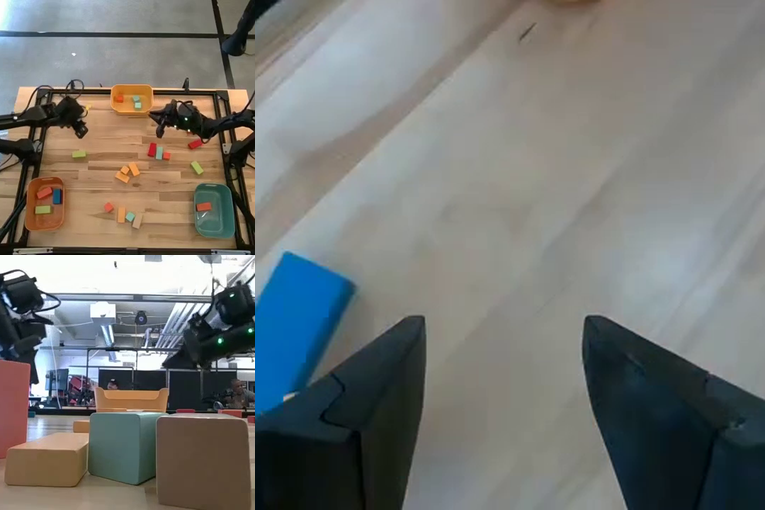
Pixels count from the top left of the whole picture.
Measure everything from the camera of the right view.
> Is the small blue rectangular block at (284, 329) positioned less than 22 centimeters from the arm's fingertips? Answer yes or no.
yes
